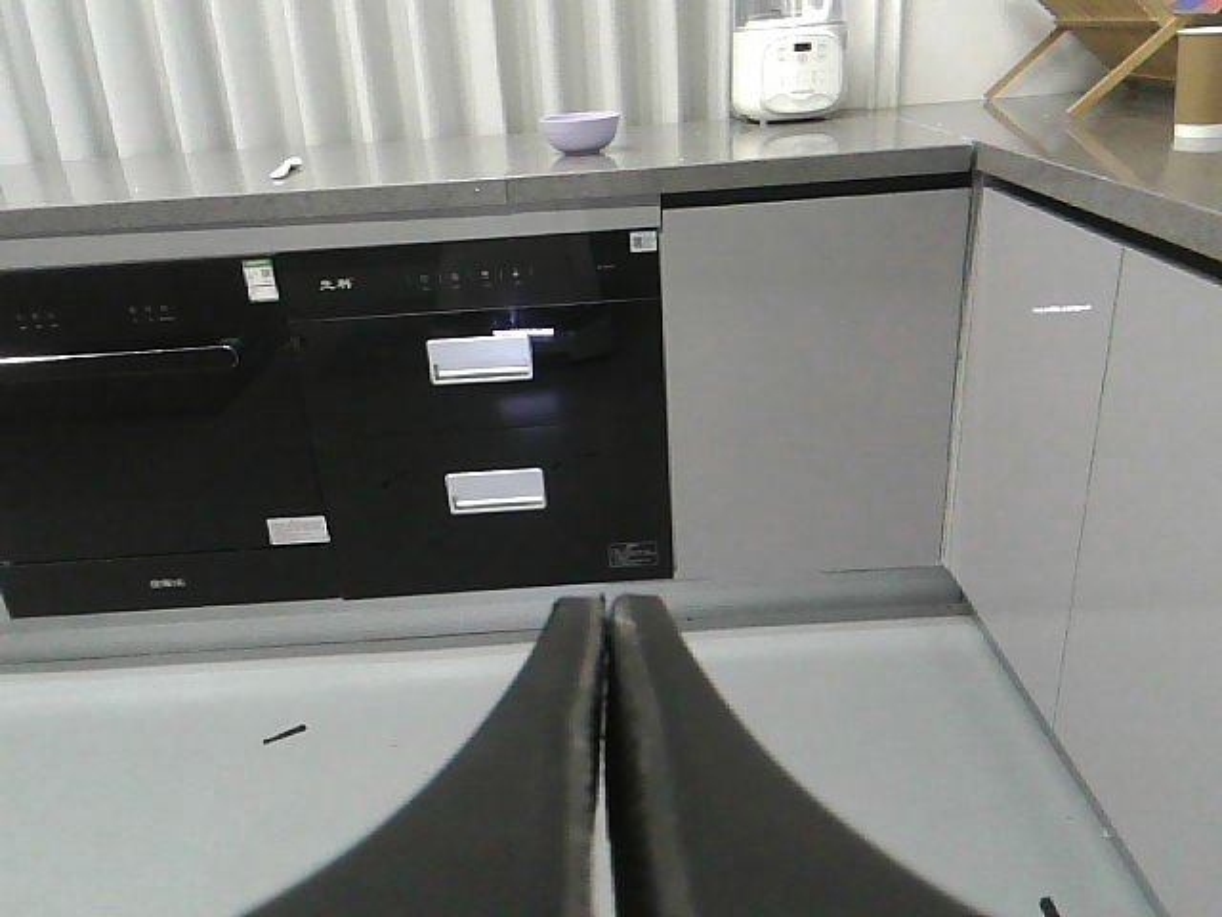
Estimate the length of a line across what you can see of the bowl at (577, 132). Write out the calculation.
Actual span ~ 11.3 cm
Opposite edges: (545, 132), (615, 132)
Span in the image = 615 - 545 = 70 px
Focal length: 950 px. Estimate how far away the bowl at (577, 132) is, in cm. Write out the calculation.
Distance = focal length * actual span / span in the image = 950 * 11.3 / 70 = 153.4 cm
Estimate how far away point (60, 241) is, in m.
1.410
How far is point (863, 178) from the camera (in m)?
1.377
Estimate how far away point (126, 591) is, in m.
1.655
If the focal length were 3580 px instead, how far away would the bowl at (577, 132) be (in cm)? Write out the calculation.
Distance = focal length * actual span / span in the image = 3580 * 11.3 / 70 = 577.9 cm
